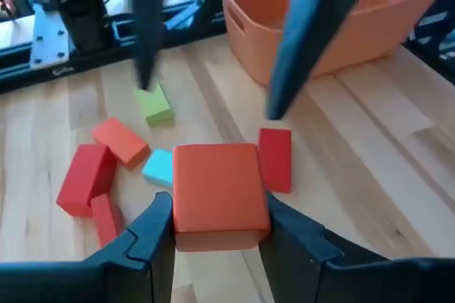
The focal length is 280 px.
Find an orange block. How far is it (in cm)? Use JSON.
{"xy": [119, 141], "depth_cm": 27.7}
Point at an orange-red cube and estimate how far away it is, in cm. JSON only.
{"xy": [221, 195], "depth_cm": 8.7}
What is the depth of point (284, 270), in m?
0.08
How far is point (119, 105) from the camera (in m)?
0.33
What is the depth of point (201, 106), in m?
0.31
